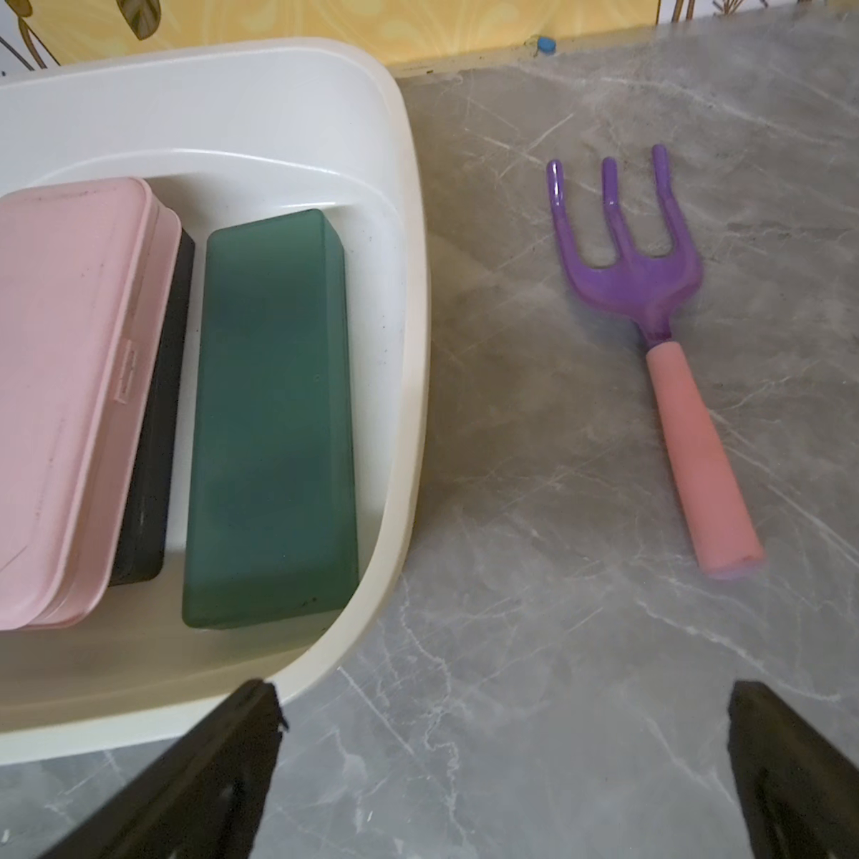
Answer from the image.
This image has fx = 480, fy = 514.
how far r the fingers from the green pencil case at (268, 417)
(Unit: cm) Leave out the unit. 18.3
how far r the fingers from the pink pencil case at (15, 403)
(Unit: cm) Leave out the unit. 24.7
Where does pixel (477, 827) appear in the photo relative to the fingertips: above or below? below
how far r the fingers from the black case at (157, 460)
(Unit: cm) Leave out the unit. 22.9
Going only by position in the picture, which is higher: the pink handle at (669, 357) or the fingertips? the pink handle at (669, 357)
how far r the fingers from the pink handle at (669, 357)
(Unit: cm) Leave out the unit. 18.5
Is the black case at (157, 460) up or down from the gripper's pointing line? down
